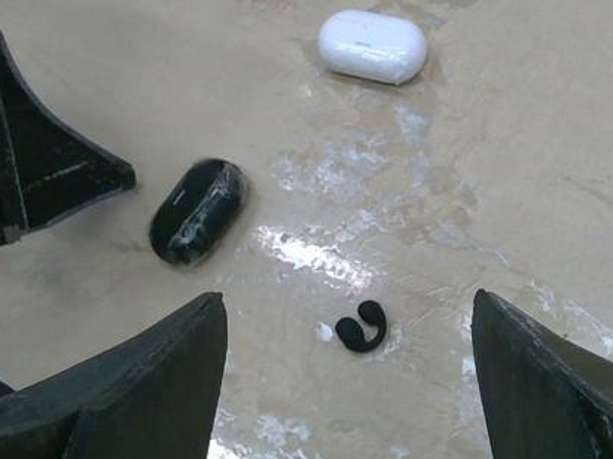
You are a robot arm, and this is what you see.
Q1. How far away does the surface at (473, 11) sit from the point where this was shot? Answer in mm. No need to be exact.
A1. 353 mm.

Q2. Estimate the distance from the camera to the surface at (231, 186). Answer in mm. No need to be exact.
A2. 332 mm.

Q3. Based on this photo, what's the distance between the surface at (400, 440) and the surface at (158, 91)? Answer in mm. No need to be exact.
A3. 268 mm.

Q4. Depth of the surface at (583, 67) from the viewer? Answer in mm. No need to be exact.
A4. 321 mm.

Q5. For this image, determine the depth of the surface at (347, 28). Answer in mm. No need to be exact.
A5. 343 mm.

Q6. The surface at (60, 95) vs the surface at (400, 440): is the first one nearer the camera? (yes/no)
A6. No.

Q7. Camera-to-surface at (158, 91) range? Answer in mm. No need to be exact.
A7. 397 mm.

Q8. Please give distance of the surface at (347, 28) from the surface at (60, 95). Answer in mm. No need to be exact.
A8. 210 mm.

